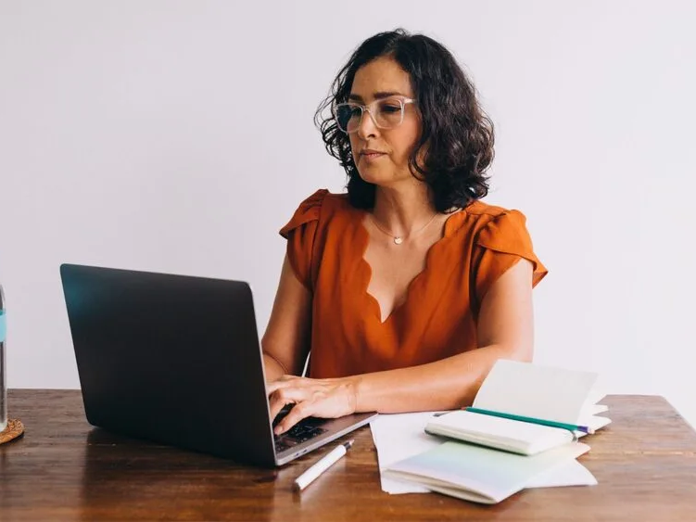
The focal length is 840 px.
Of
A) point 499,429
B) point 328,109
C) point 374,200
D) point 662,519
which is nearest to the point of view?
point 662,519

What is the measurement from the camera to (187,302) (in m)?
1.15

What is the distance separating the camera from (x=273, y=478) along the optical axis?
3.72 ft

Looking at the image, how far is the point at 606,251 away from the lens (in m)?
2.53

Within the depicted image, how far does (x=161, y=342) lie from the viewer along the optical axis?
1.20 m

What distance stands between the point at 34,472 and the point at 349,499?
1.47 feet

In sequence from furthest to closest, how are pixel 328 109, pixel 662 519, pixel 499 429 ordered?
pixel 328 109, pixel 499 429, pixel 662 519

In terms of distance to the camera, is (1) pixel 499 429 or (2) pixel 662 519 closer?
(2) pixel 662 519

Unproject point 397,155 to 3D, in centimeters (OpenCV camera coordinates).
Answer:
(11, -24, 193)

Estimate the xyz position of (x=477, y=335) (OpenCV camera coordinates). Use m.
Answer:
(0.28, 0.16, 1.83)

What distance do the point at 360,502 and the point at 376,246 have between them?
1015 millimetres

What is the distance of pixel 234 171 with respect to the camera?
2.52 m

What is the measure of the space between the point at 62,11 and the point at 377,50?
1.10m

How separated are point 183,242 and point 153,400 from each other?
1356mm

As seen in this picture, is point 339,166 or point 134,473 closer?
point 134,473

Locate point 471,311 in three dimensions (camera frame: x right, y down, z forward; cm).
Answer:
(28, 11, 191)

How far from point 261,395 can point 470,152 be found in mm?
1095

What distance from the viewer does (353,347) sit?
76.0 inches

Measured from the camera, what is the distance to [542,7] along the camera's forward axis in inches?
97.2

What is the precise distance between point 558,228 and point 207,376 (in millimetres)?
1602

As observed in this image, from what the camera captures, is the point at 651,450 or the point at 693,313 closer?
the point at 651,450

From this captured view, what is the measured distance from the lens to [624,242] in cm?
252

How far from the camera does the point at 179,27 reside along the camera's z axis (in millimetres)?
2524
